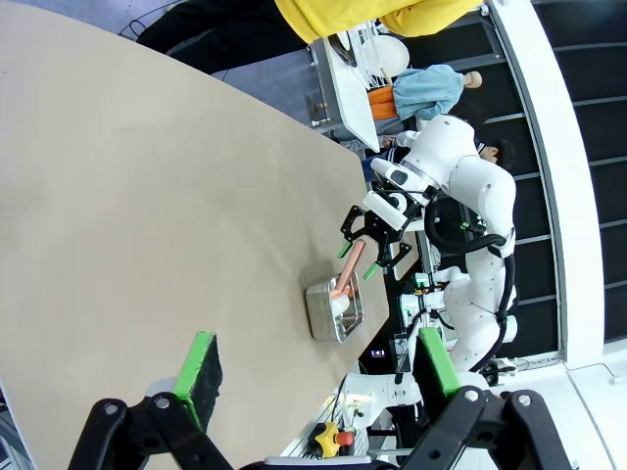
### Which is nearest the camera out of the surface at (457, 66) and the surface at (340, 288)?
the surface at (340, 288)

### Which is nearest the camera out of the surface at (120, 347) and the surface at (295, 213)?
the surface at (120, 347)

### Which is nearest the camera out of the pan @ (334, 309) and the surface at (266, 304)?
the surface at (266, 304)

